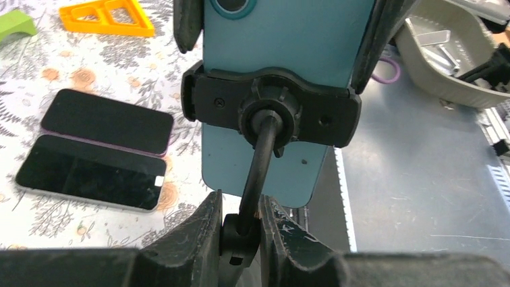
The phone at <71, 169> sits 32 centimetres from the camera.
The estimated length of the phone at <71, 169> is 14 centimetres.
